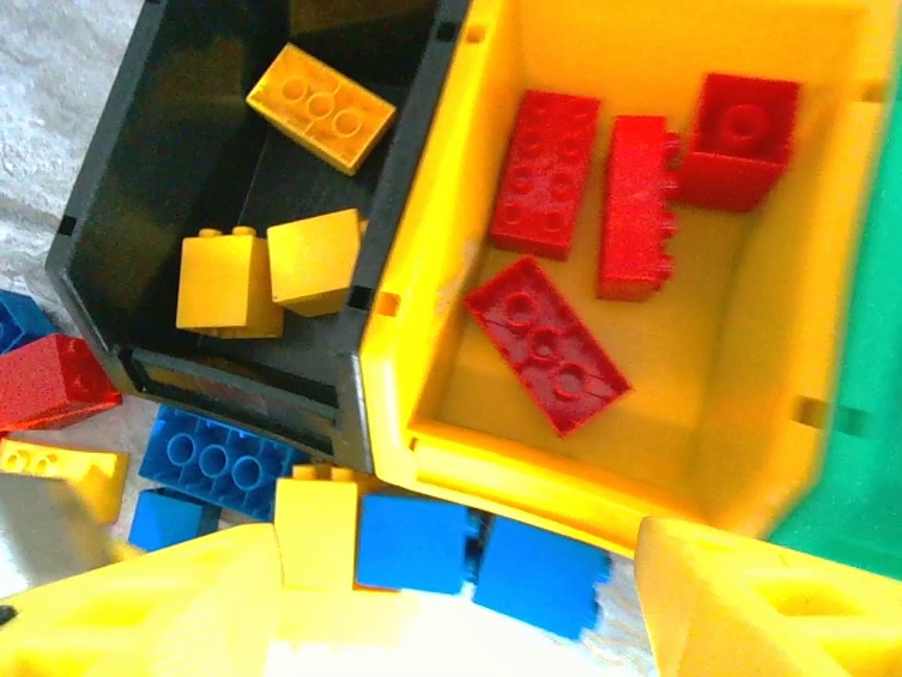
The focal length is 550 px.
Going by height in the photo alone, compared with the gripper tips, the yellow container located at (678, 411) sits higher.
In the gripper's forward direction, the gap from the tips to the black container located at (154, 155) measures 149 millimeters.
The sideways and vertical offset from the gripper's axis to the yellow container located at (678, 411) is 86 millimeters to the right and 43 millimeters down.
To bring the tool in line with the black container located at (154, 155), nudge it left.
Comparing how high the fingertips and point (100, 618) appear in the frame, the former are higher.
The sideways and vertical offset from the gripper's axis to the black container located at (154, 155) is 114 millimeters to the left and 46 millimeters up.
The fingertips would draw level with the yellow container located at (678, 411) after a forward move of 110 millimeters.
